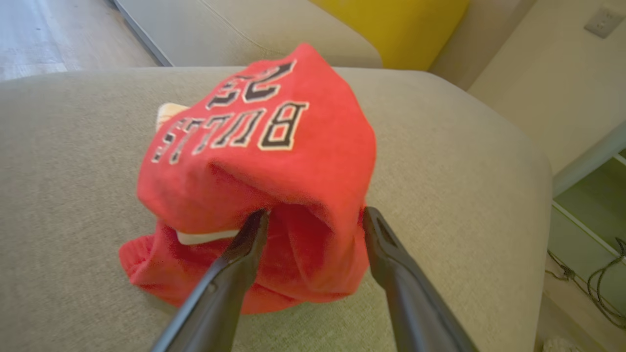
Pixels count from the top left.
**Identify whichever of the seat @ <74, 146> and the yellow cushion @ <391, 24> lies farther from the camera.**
yellow cushion

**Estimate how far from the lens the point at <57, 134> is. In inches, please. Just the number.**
6.9

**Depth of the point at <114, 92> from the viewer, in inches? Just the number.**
8.7

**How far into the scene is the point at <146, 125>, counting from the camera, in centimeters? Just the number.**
20.2

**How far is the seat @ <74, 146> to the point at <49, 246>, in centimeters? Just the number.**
8.1

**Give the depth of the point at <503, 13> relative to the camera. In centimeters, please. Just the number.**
77.8

